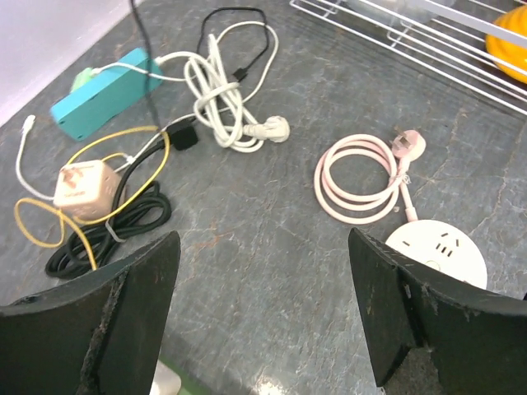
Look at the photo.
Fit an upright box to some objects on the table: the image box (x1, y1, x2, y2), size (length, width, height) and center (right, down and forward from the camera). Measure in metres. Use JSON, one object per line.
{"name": "white power adapter", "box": [54, 160, 121, 221], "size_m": [0.064, 0.058, 0.062], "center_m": [-0.209, -0.002, 0.403]}
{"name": "coiled white power cable", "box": [150, 21, 290, 153], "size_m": [0.178, 0.175, 0.052], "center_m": [-0.062, -0.142, 0.439]}

